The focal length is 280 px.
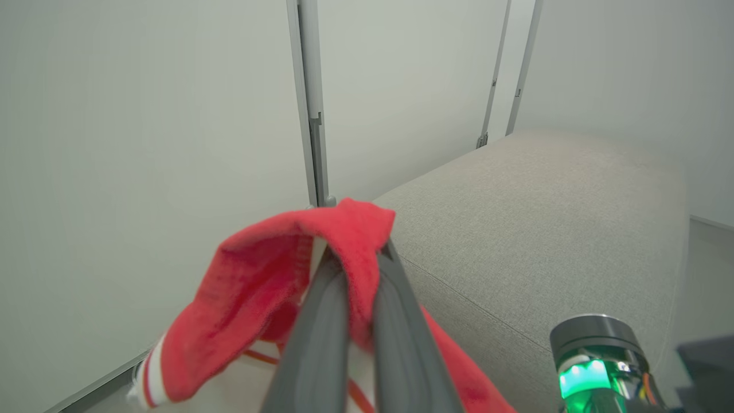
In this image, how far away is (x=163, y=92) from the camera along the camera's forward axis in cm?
47.3

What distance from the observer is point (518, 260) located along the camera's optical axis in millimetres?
432

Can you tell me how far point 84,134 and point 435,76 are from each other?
967 mm

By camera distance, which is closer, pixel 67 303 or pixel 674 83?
pixel 67 303

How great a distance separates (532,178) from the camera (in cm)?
65.7

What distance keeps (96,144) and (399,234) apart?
52.5 cm

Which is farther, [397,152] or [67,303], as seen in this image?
[397,152]

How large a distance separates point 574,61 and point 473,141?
1.715ft

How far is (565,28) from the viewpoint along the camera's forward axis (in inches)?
41.56

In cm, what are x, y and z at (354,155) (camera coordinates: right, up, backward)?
(-3.9, 13.0, -87.0)

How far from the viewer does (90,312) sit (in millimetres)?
498

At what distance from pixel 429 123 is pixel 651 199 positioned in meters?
0.70

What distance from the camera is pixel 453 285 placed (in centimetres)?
42.2

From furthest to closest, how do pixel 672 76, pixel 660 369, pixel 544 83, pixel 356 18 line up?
pixel 544 83, pixel 672 76, pixel 356 18, pixel 660 369

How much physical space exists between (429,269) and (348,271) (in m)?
0.41

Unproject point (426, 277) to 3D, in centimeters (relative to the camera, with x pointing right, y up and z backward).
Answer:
(9.5, -13.0, -44.7)

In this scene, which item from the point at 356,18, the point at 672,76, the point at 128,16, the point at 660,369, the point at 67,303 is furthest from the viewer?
the point at 672,76

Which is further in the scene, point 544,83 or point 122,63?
point 544,83

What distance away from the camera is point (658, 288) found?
0.39 m

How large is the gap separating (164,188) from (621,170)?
1083 mm

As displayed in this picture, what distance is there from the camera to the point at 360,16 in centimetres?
70.0

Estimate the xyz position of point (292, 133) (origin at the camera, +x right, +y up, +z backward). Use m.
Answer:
(-0.183, 0.156, -0.689)

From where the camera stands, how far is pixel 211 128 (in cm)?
55.0
